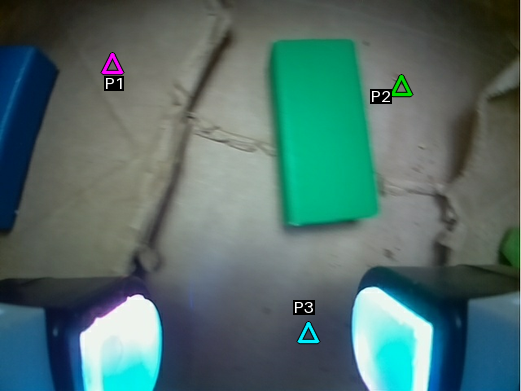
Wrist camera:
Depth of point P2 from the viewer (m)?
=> 0.102
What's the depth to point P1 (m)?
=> 0.094
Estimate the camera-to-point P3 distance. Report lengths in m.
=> 0.090
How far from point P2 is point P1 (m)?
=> 0.110
